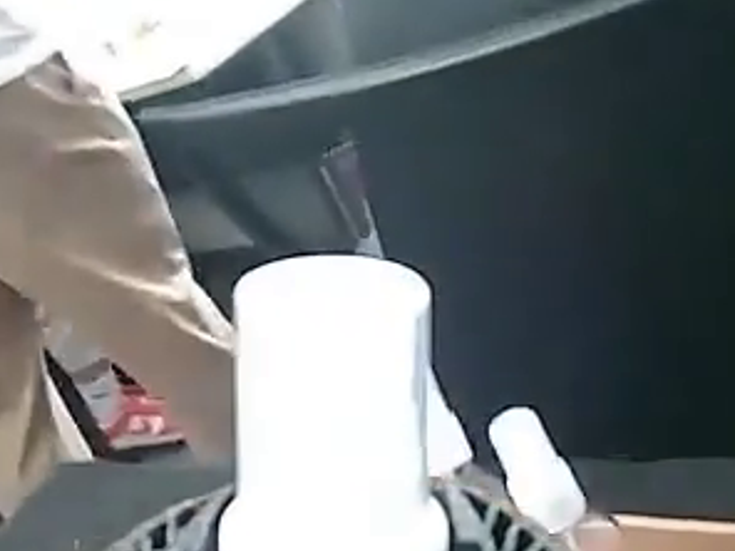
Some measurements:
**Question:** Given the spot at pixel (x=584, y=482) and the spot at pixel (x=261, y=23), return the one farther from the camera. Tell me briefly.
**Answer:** That would be the spot at pixel (x=261, y=23).

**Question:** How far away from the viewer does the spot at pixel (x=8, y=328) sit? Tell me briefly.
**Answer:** The spot at pixel (x=8, y=328) sits about 120 centimetres away.

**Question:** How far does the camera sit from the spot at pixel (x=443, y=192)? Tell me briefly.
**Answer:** Looks like 71 centimetres.

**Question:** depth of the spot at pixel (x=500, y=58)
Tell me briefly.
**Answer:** Depth: 63 centimetres.

